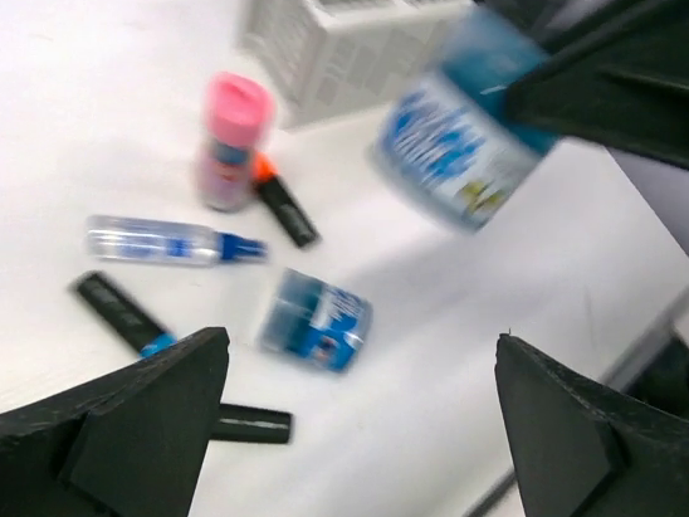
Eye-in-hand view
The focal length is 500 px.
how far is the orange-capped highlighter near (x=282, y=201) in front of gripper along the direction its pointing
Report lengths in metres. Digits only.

0.26

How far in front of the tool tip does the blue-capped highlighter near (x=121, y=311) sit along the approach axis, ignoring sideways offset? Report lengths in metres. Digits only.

0.13

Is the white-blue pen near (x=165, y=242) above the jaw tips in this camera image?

yes

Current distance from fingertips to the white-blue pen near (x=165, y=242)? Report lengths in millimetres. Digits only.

281

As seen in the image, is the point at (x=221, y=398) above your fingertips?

no

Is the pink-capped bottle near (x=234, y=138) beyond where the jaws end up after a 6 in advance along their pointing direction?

yes

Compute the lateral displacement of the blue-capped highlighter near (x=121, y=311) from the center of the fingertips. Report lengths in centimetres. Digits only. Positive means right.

-18

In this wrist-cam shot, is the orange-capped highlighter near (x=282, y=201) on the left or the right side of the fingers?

left

